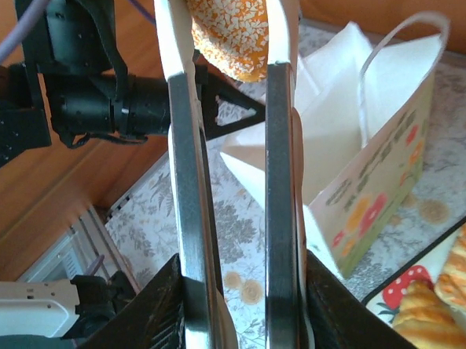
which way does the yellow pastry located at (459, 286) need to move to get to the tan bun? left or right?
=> Left.
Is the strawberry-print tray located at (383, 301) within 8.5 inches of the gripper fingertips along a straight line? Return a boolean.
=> False
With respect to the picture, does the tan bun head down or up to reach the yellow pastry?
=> Down.
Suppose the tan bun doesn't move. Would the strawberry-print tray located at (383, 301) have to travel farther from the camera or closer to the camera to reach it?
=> Closer.
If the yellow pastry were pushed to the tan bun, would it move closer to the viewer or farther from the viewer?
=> Closer.
